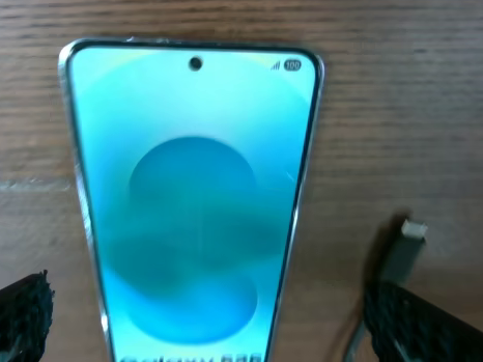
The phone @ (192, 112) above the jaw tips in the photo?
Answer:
yes
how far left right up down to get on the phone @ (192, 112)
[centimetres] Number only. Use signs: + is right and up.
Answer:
-0.6, +4.6
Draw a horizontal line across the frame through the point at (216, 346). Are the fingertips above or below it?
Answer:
above
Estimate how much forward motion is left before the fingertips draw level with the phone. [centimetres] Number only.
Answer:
2.3
